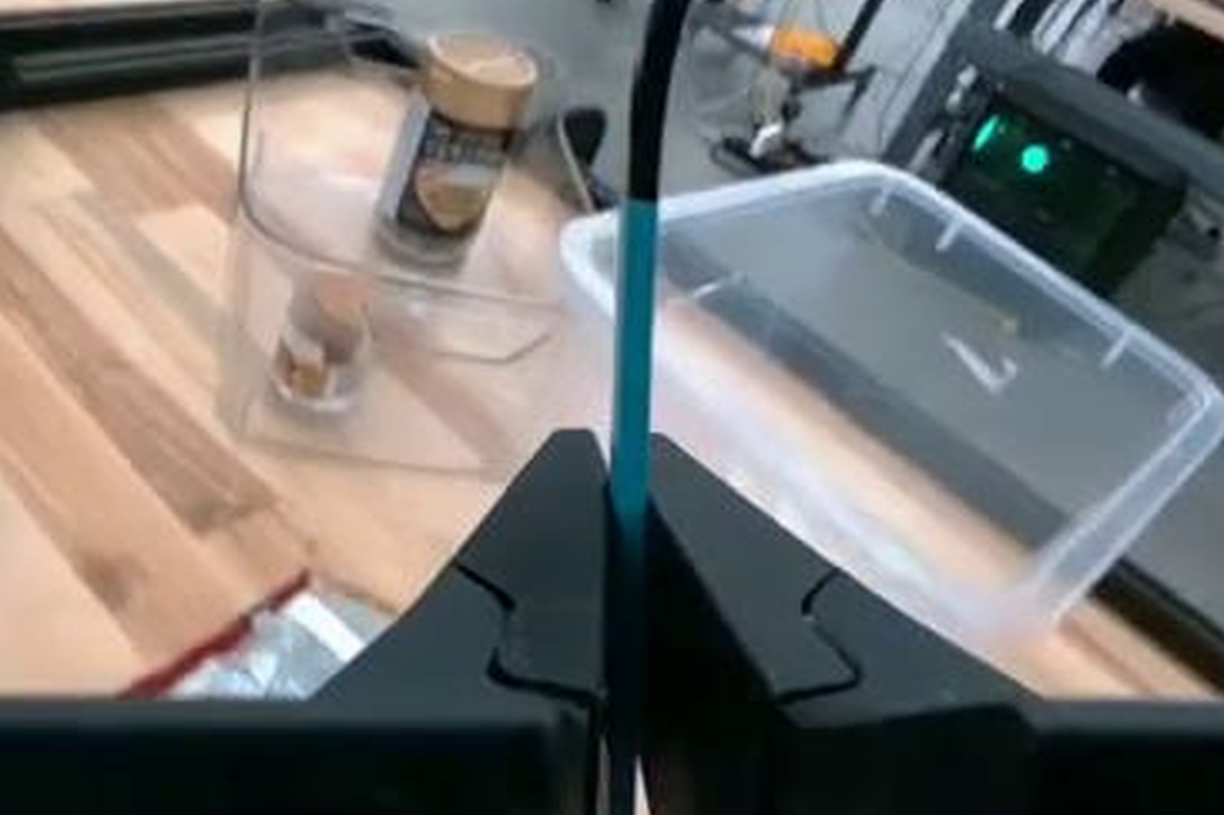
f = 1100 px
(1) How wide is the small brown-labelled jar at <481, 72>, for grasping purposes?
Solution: 5.5 centimeters or so.
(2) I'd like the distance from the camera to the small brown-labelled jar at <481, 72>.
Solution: I'd estimate 54.7 centimeters.
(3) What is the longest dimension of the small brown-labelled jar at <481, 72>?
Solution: It measures roughly 12.4 centimeters.
